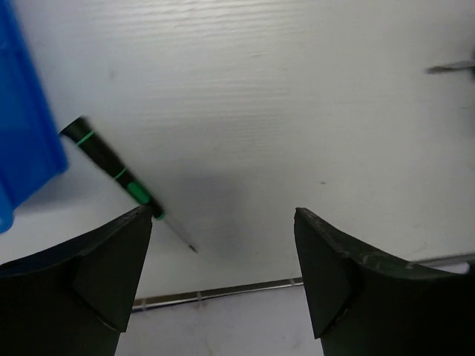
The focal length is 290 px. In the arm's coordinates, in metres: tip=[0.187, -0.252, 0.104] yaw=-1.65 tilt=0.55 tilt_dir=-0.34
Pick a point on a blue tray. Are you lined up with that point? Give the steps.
Blue tray: pixel (32, 153)
Where the gripper would land: (207, 162)
Error right in the image ≈ -0.115 m
Error up in the image ≈ 0.020 m
Image right, in the arm's axes = (cos(yaw), sin(yaw)) = (cos(-1.65), sin(-1.65)) = (-0.079, -0.997)
Image up, in the arm's axes = (-sin(yaw), cos(yaw)) = (0.997, -0.079)
Move = error right × image right + error up × image up = -0.115 × (-0.079, -0.997) + 0.020 × (0.997, -0.079) = (0.029, 0.113) m
Goal = tip + move = (0.187, -0.252) + (0.029, 0.113) = (0.216, -0.139) m
Distance to move = √(0.029² + 0.113²) = 0.117 m
Lined up (within 0.02 m)? 0.117 ≥ 0.02, so no
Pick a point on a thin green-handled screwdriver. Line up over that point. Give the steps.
Thin green-handled screwdriver: pixel (79, 131)
Where the gripper would land: (207, 162)
Error right in the image ≈ -0.092 m
Error up in the image ≈ 0.030 m
Image right, in the arm's axes = (cos(yaw), sin(yaw)) = (cos(-1.65), sin(-1.65)) = (-0.079, -0.997)
Image up, in the arm's axes = (-sin(yaw), cos(yaw)) = (0.997, -0.079)
Move = error right × image right + error up × image up = -0.092 × (-0.079, -0.997) + 0.030 × (0.997, -0.079) = (0.037, 0.089) m
Goal = tip + move = (0.187, -0.252) + (0.037, 0.089) = (0.224, -0.163) m
Distance to move = √(0.037² + 0.089²) = 0.096 m
Lined up to begin with (within 0.02 m)? 0.096 ≥ 0.02, so no
